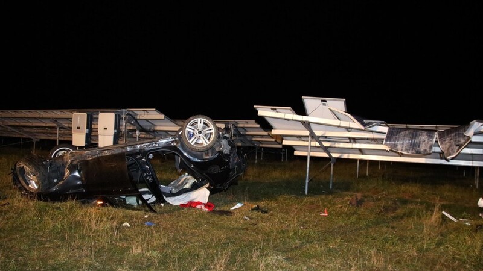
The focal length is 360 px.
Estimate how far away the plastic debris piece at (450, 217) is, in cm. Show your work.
Edges: (442, 211), (457, 221)
Physical size ~ 39.7 cm
Apparent size = sqrt((457 - 442)**2 + (221 - 211)**2) = 18 px
Distance = focal length * physical size / apparent size = 360 * 39.7 / 18 = 794.0 cm
